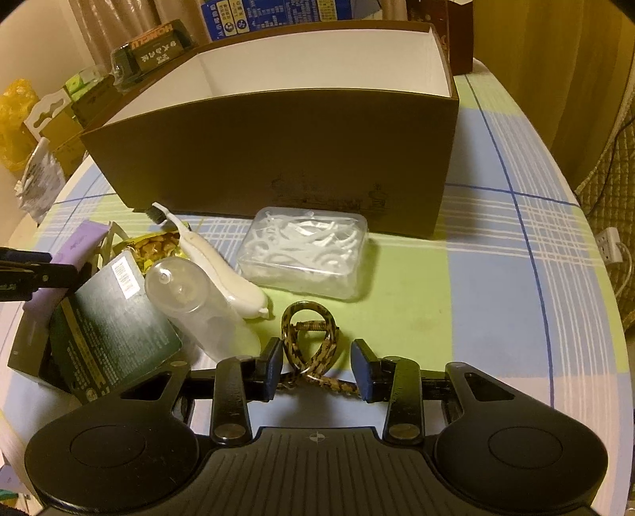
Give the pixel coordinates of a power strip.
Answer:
(609,242)

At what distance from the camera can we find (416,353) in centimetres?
17.5

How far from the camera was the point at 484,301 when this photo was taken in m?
0.185

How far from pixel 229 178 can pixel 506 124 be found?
352 millimetres

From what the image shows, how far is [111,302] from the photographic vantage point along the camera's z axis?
0.180 meters

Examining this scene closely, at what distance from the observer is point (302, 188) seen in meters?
0.213

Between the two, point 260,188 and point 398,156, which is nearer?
point 398,156

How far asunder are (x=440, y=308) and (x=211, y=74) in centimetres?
46.0

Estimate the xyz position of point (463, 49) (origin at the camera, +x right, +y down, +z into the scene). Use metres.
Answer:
(0.252, -0.386, 0.353)

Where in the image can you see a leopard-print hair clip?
(314, 345)

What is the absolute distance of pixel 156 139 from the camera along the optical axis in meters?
0.198

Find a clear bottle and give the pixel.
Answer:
(195, 306)

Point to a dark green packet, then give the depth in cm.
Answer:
[111, 318], 17.6 cm

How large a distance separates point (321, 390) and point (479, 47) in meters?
0.706

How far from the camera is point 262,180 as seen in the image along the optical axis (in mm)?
216

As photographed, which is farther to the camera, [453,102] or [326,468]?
[453,102]

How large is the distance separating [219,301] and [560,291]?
24.4cm

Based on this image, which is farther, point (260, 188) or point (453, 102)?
point (260, 188)

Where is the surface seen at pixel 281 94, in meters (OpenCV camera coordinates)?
(-0.021, -0.104, 0.148)

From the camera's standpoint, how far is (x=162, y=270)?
144 mm

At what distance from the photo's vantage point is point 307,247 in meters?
0.204
